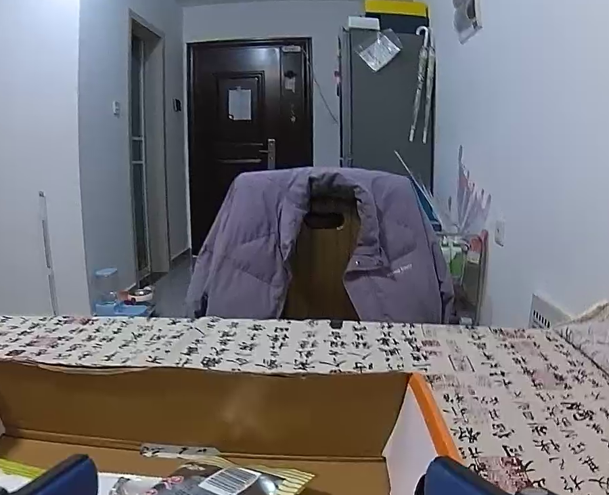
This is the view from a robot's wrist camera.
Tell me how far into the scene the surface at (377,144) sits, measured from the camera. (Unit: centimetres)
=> roughly 297.1 centimetres
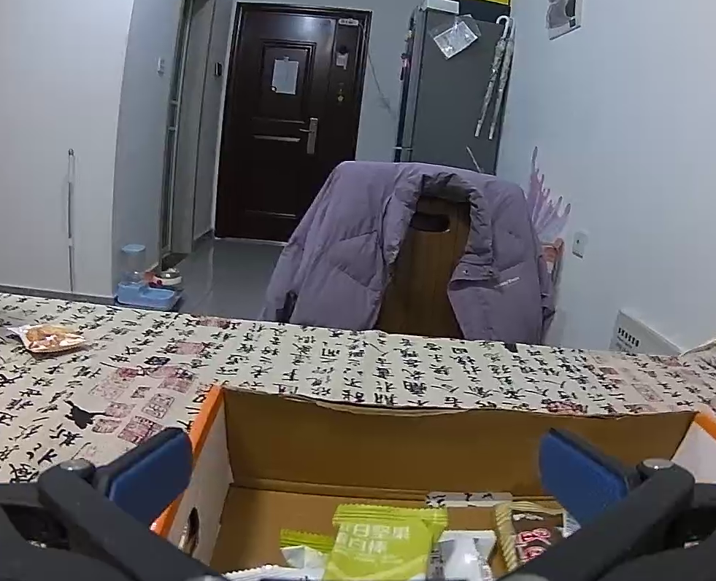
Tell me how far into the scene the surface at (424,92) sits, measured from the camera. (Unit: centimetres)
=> roughly 284.3 centimetres
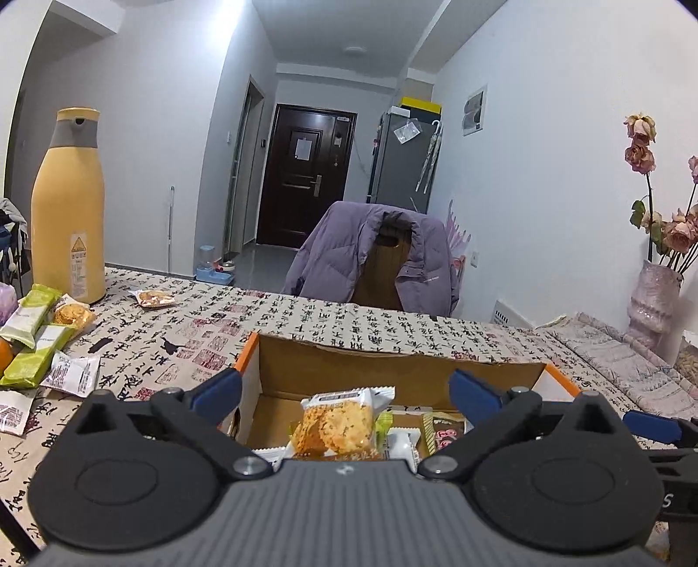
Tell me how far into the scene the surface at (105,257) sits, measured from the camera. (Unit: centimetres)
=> roughly 238.3 centimetres
